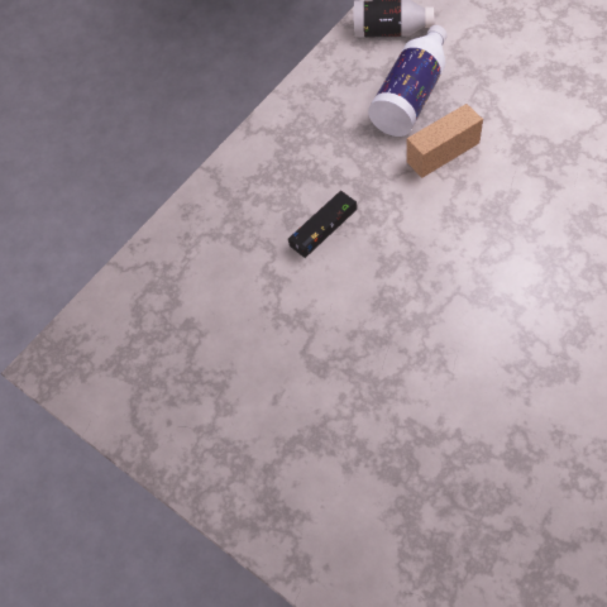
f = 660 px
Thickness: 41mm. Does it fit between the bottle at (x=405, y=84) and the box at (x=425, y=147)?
no
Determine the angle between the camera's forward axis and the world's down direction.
28 degrees
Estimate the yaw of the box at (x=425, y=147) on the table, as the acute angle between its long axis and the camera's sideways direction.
32 degrees
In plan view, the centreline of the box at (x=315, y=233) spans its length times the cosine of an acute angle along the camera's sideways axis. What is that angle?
45 degrees
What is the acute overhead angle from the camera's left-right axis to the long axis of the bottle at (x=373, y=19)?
4 degrees
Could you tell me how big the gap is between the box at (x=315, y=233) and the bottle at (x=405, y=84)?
130mm
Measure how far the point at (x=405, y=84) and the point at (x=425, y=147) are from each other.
104mm
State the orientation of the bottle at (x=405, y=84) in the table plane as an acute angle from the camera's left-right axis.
63 degrees
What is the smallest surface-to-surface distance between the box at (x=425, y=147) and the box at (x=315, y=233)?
103mm
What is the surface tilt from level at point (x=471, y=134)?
89 degrees
